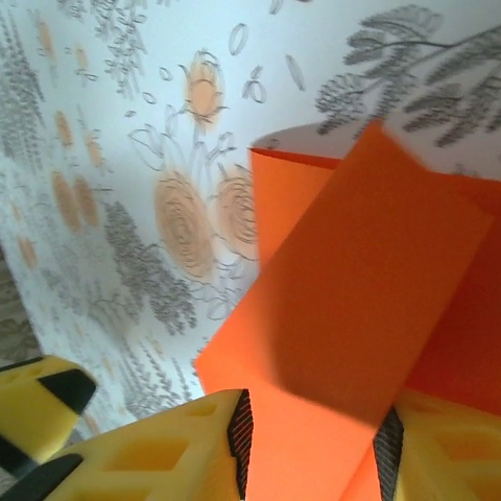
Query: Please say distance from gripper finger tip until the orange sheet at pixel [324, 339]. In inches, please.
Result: That's about 0.8 in.
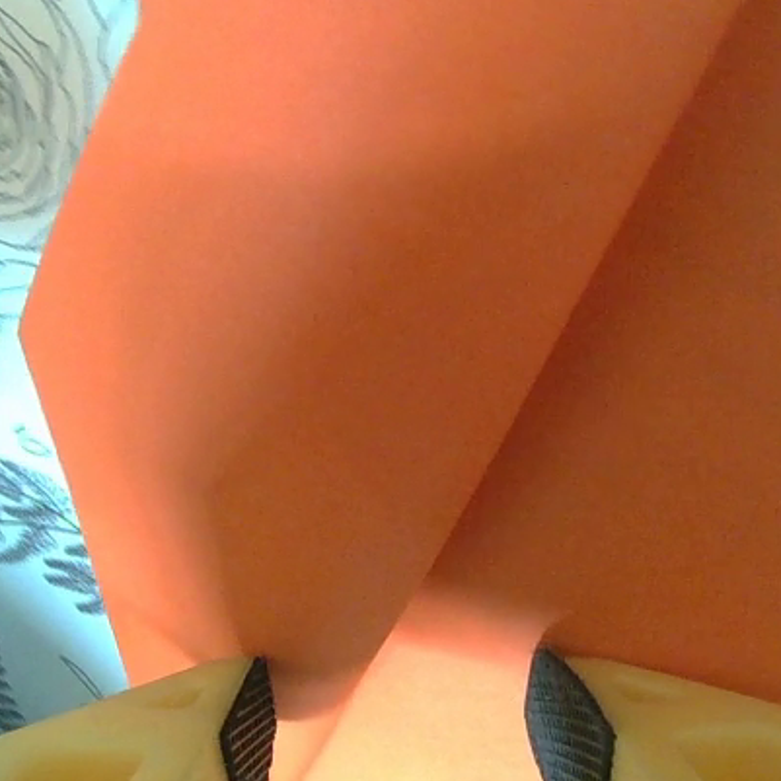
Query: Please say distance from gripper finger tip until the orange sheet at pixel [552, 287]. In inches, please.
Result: That's about 2.0 in.
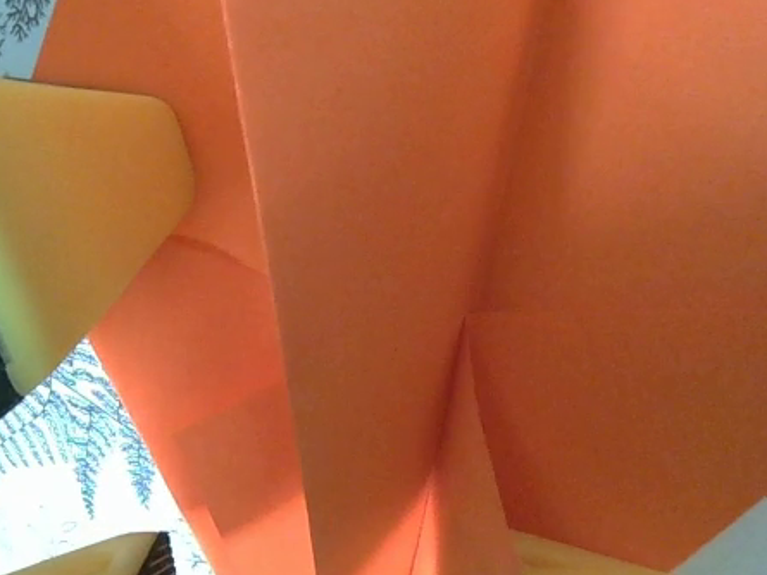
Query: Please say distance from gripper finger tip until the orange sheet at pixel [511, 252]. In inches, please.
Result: That's about 2.0 in.
